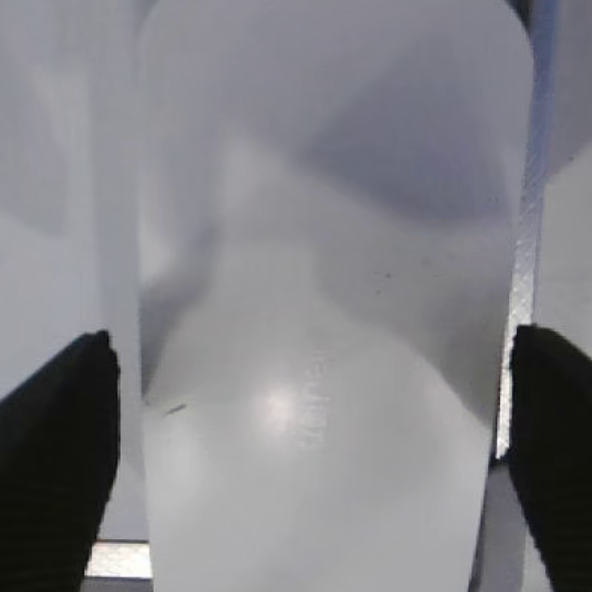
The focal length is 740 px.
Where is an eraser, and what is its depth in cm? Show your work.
Position in the image: (329, 189)
Endpoints: (140, 286), (507, 290)
Span in the image = √((507 - 140)² + (290 - 286)²) = 367 px
Physical span ≈ 6.5 cm
Depth = focal length × physical span / span in the image = 740 × 6.5 / 367 = 13.1 cm
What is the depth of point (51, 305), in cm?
17.3
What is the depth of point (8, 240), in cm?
16.7
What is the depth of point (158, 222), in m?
0.127
